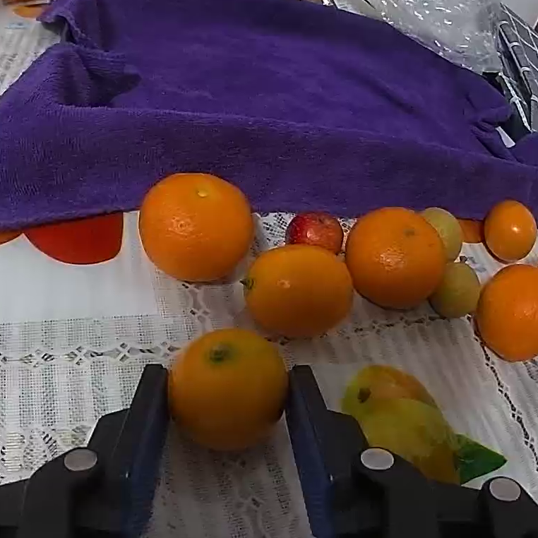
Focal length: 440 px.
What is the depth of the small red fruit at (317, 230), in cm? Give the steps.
True size ≈ 2.2 cm
Edge pixels: (289, 224), (343, 236)
Size in pixels = √((343 - 289)² + (236 - 224)²) = 55 px
Distance = focal length × true size / size in pixels = 440 × 2.2 / 55 = 17.6 cm
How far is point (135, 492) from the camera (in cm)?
7.3
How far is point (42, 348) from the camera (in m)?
0.126
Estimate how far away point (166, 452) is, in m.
0.115
